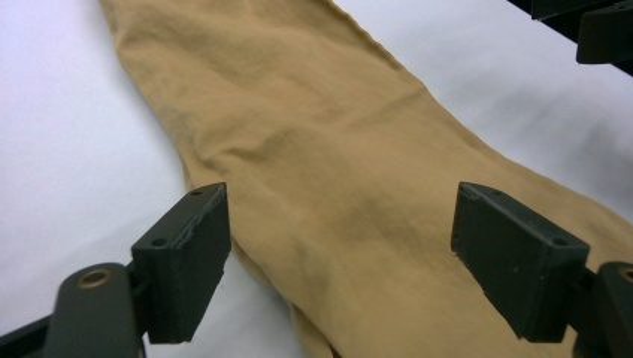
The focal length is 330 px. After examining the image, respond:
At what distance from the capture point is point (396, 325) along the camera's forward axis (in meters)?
0.149

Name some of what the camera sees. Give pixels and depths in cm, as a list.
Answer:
- white table [67, 127]: 17.4 cm

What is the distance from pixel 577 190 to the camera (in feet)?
0.774

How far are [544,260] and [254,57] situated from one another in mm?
198

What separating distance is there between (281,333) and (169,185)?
93mm

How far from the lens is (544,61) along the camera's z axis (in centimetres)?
33.3

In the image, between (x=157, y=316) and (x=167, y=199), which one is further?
(x=167, y=199)

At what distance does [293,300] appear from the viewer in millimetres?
139

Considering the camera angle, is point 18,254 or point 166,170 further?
point 166,170

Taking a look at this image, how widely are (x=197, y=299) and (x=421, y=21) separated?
341 mm

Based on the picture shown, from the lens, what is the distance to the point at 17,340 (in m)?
0.057

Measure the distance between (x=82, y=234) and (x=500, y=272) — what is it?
0.542 ft

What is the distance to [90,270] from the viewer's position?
0.064 metres

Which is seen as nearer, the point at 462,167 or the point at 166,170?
the point at 166,170

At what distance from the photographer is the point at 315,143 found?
179 millimetres

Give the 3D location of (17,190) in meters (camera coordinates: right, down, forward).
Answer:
(-0.140, 0.005, 0.150)

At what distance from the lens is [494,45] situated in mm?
330

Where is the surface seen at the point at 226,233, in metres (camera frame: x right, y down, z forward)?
(-0.026, 0.016, 0.094)
